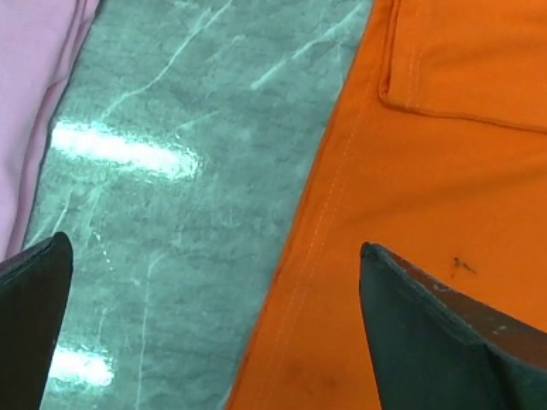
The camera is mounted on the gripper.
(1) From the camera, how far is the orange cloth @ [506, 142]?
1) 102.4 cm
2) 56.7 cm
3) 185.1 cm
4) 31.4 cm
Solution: 4
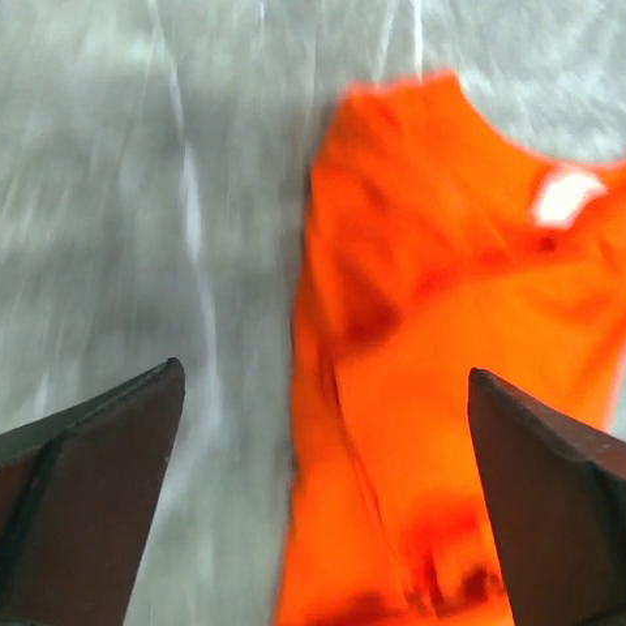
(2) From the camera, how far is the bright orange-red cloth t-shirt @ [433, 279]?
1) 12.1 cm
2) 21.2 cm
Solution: 2
